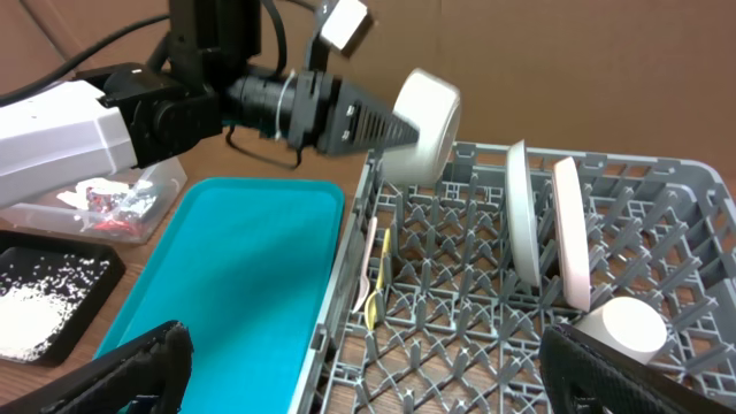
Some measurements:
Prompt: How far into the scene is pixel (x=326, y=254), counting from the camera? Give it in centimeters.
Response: About 59 centimetres.

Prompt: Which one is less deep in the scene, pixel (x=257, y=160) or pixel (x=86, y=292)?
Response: Pixel (x=86, y=292).

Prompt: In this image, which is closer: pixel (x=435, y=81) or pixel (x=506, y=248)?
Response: Pixel (x=435, y=81).

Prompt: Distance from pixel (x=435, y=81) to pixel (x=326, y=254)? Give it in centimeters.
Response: About 33 centimetres.

